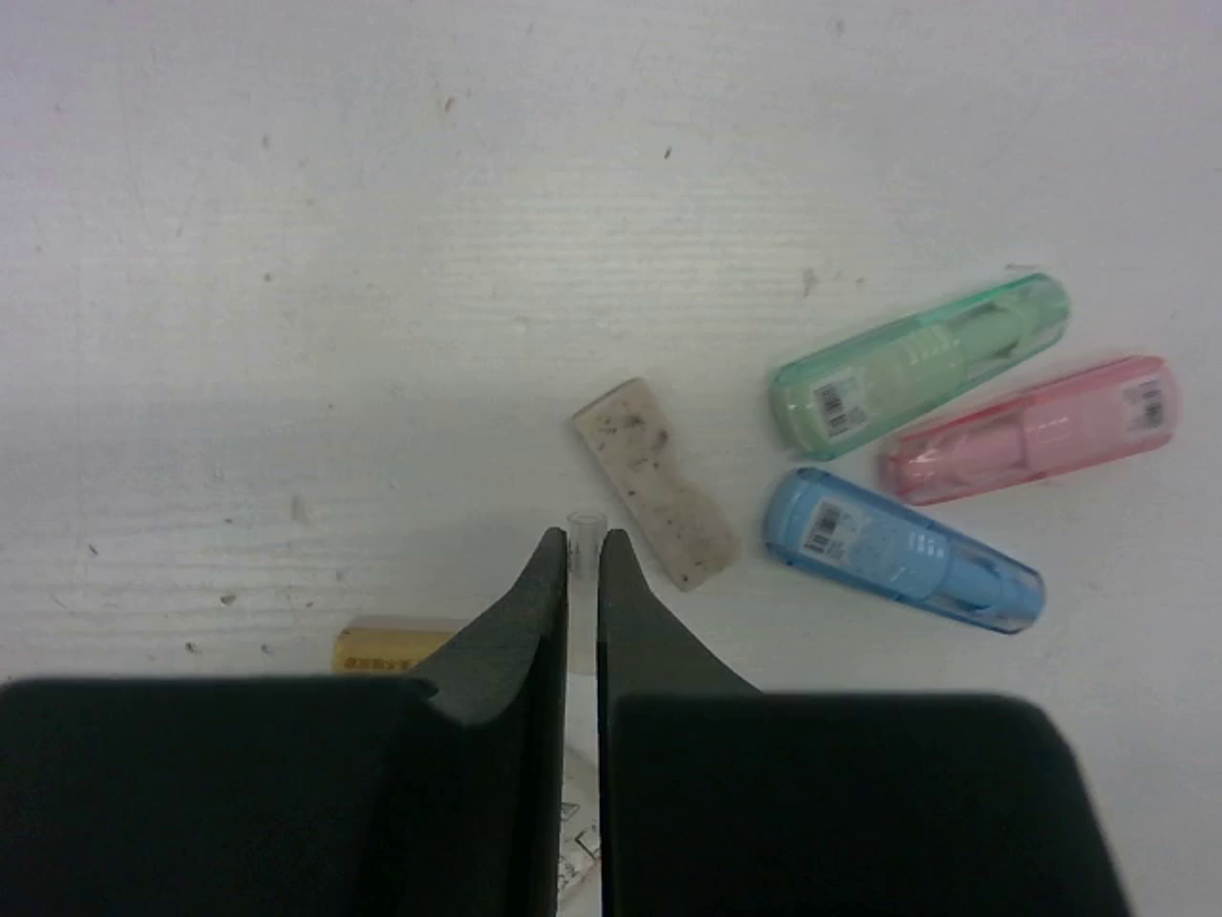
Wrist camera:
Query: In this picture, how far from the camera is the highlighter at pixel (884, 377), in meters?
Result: 0.190 m
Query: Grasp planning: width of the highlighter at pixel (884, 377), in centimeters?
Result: 2.4 cm
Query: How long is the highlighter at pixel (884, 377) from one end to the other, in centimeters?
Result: 8.7 cm
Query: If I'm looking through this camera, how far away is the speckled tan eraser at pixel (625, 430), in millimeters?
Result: 186 mm
